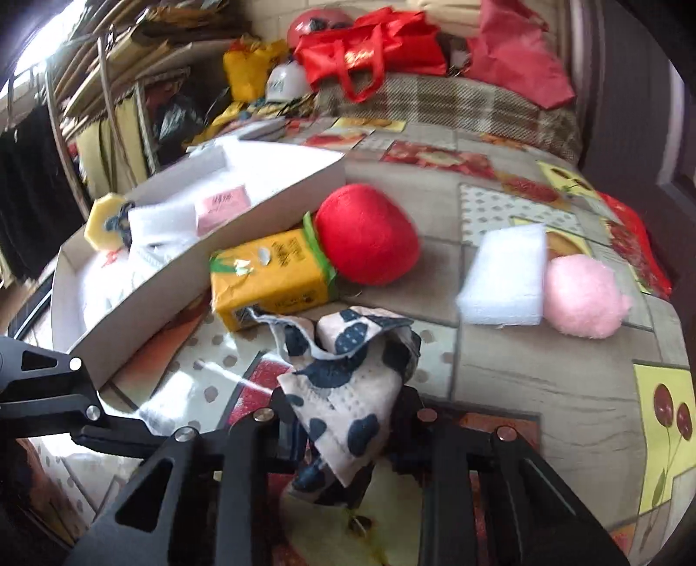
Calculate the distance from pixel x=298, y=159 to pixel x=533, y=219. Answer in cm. 27.8 cm
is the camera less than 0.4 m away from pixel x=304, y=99 No
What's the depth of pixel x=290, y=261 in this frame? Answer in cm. 15.7 cm
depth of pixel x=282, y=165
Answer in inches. 11.7 in
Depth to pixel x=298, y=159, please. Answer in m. 0.276 m
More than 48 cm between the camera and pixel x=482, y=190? No
